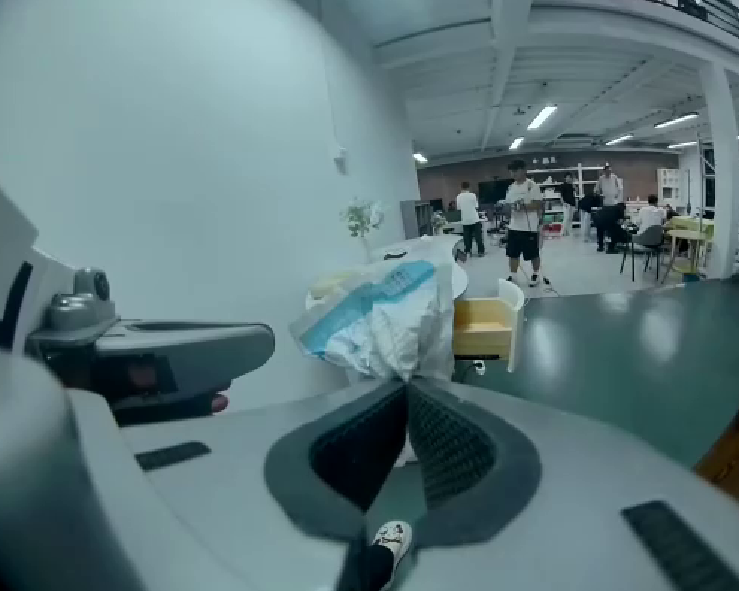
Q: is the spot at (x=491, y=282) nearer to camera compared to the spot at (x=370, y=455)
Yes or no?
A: no
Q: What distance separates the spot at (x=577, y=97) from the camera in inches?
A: Roughly 71.7 inches from the viewpoint.
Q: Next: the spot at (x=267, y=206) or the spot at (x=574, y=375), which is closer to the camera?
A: That would be the spot at (x=267, y=206).
